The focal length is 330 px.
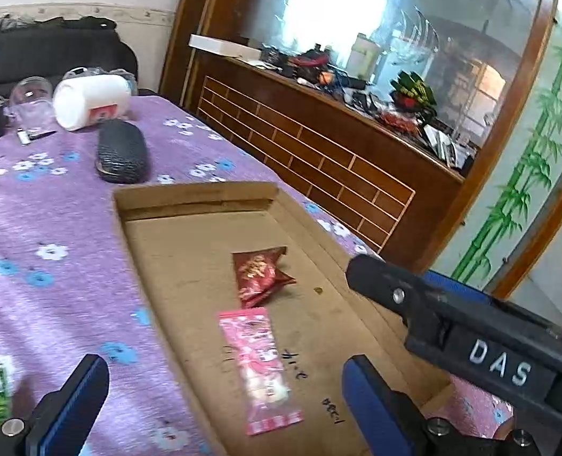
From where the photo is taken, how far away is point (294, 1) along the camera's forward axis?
1204mm

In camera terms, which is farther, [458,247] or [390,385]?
[458,247]

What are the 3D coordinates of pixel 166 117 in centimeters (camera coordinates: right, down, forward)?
(-20.6, -21.3, 56.8)

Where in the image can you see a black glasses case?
(122, 152)

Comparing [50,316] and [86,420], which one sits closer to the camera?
[86,420]

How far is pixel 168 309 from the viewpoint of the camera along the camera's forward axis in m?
0.239

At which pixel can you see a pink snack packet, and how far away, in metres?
(262,370), 0.204 metres

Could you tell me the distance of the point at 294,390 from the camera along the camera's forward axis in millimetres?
219

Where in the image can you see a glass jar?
[30, 100]

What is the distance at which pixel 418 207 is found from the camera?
904 millimetres

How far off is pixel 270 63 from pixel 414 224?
84.1 centimetres

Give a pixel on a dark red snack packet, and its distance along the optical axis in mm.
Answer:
[257,274], 274 mm

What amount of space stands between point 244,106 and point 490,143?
33.39 inches

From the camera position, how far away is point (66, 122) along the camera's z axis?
0.414 m

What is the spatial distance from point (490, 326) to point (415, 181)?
2.885ft

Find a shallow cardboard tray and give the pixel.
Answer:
(340, 292)

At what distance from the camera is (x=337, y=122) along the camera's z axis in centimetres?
95.9

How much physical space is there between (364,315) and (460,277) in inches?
33.03

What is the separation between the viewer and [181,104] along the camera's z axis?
58.97 inches

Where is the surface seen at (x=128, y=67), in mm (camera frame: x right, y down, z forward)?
(-690, -802, 1322)

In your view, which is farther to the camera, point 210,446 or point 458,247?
point 458,247

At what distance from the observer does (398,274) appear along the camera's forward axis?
13.3 cm
